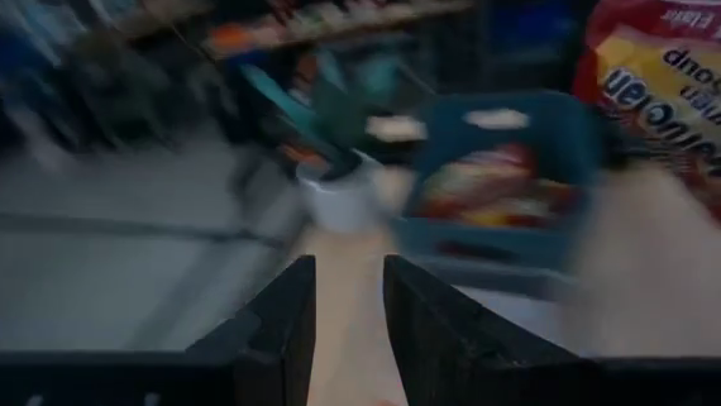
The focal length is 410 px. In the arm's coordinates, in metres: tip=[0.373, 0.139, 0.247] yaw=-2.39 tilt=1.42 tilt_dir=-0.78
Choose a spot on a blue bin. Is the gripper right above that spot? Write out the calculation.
Blue bin: at (559, 134)
Going straight down, the gripper lands: below the image
Offset right in the image ≈ 0.236 m
Offset up in the image ≈ 0.353 m
Image right, in the arm's axes = (cos(yaw), sin(yaw)) = (cos(-2.39), sin(-2.39)) = (-0.731, -0.683)
Image up, in the arm's axes = (-sin(yaw), cos(yaw)) = (0.683, -0.731)
Move = offset right * image right + offset up * image up = 0.236 * (-0.731, -0.683) + 0.353 * (0.683, -0.731) = (0.069, -0.419) m
Goal = tip + move = (0.373, 0.139) + (0.069, -0.419) = (0.442, -0.280) m
Length of the move = sqrt(0.069^2 + (-0.419)^2) = 0.425 m
Lined up (within 0.02 m)? 0.425 >= 0.02, so no
